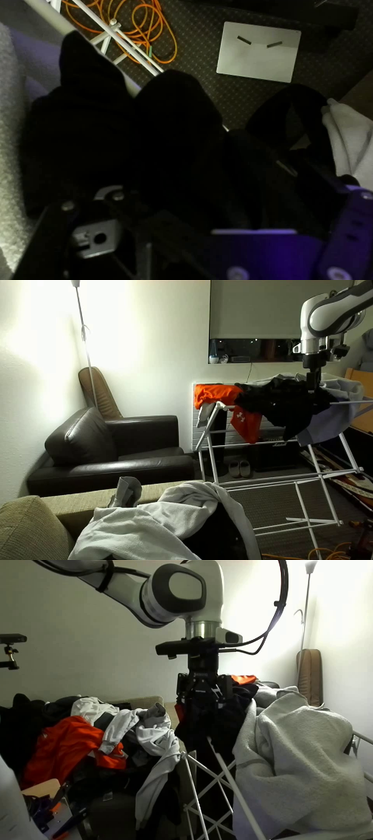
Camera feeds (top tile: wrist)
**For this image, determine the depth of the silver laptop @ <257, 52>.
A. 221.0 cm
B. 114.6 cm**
B.

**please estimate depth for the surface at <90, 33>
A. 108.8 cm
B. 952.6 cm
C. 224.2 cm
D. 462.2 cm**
A.

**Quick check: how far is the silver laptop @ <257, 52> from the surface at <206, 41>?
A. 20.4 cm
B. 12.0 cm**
A.

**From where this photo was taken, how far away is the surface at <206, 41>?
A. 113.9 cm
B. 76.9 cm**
A.

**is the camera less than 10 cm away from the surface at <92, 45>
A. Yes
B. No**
B.

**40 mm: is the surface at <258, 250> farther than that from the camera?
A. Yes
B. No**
A.

